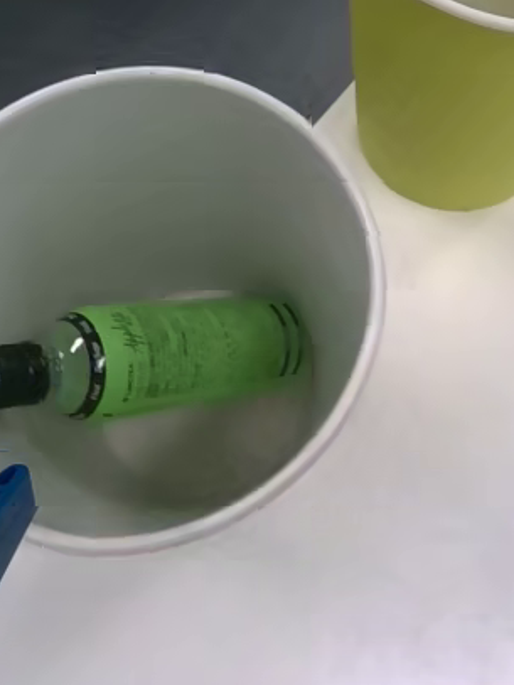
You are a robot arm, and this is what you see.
What's the front-to-back distance from the gray bin at <336, 206> to the bottle at <160, 360>, relative to the camera? Give it in m.
0.077 m.
If you measured straight from the bottle at <160, 360> to the point at <297, 53> with a ruler, what would you get? Give it in m.
Straight line: 1.318 m.
In terms of distance from the camera, does the point at <150, 439> exceed the point at <63, 59>? Answer yes or no.
no
Which is the more distant of the point at <398, 157> and the point at <181, 343>?
The point at <398, 157> is farther.
